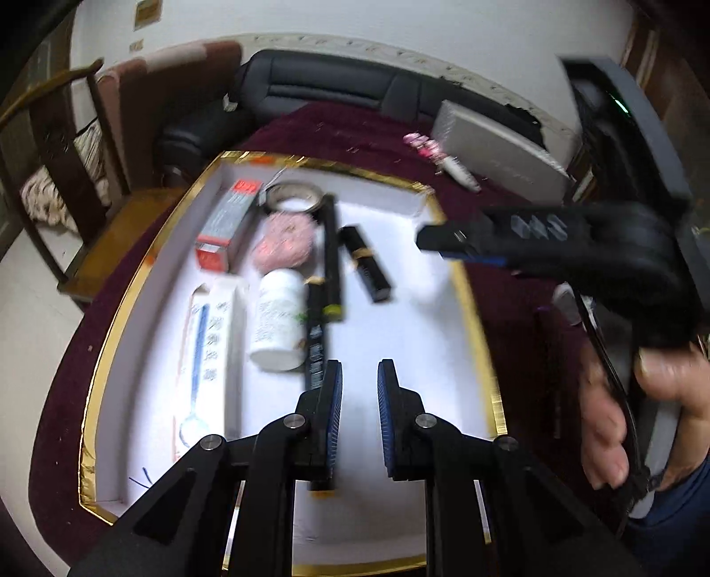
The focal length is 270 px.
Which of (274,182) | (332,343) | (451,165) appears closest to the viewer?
(332,343)

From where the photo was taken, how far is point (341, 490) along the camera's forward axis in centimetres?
12.9

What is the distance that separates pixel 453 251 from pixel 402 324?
0.077 metres

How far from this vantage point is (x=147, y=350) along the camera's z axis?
142 mm

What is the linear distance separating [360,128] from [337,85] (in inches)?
38.97

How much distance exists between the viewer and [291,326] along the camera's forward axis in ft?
0.508

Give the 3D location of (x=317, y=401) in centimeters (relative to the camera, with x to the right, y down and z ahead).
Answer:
(-1.4, 3.5, 9.1)

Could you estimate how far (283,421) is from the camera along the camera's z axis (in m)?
0.078

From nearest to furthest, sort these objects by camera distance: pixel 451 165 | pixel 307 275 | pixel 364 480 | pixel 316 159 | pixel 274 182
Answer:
pixel 364 480
pixel 307 275
pixel 274 182
pixel 316 159
pixel 451 165

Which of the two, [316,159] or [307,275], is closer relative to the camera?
[307,275]

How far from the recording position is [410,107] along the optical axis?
1.120 metres

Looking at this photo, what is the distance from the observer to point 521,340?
9.04 inches

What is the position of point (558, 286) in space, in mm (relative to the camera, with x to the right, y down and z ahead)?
(281, -19, 303)

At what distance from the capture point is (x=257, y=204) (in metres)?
0.227

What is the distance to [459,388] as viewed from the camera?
178 millimetres

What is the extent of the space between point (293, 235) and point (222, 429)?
13.9cm

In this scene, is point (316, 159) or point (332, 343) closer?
point (332, 343)

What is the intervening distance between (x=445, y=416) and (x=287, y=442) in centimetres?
13.5

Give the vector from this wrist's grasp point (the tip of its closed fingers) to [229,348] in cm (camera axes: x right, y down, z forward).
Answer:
(-7.4, -0.7, 1.5)

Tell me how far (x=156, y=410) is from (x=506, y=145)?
1.904ft

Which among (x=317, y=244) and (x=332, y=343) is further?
(x=317, y=244)

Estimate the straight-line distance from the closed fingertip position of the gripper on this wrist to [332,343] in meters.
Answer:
0.055

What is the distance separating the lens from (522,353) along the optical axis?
0.220 m

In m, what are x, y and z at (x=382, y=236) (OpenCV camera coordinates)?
(0.026, -0.063, 0.263)

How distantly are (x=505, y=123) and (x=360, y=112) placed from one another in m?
1.166

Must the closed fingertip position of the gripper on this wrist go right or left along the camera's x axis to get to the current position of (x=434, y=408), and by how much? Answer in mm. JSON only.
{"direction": "right", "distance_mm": 54}

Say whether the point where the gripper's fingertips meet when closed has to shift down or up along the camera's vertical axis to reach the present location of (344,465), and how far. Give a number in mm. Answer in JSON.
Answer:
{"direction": "down", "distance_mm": 62}
